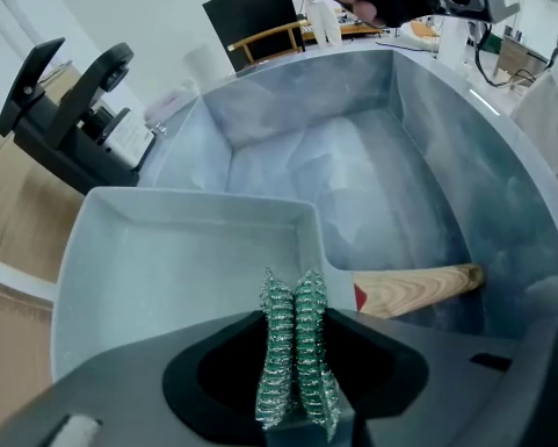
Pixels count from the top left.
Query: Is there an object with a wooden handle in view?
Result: Yes, there is.
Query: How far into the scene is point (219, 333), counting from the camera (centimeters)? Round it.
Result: 6 centimeters
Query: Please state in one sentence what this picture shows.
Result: The picture shows a close view from a gripper with two ridged green fingers, positioned over a pale container and a larger blue-grey basin in a bright room.
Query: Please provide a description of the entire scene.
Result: A gripper with shiny, ridged green fingers extends into view from the bottom, in front of a pale, rounded rectangular container. Behind and beside the container is a larger basin with a marbled blue-grey interior, and a wooden handle rests to the right of the container. Black equipment stands at the upper left, while a wooden-framed chair and other furnishings are visible in the bright background.
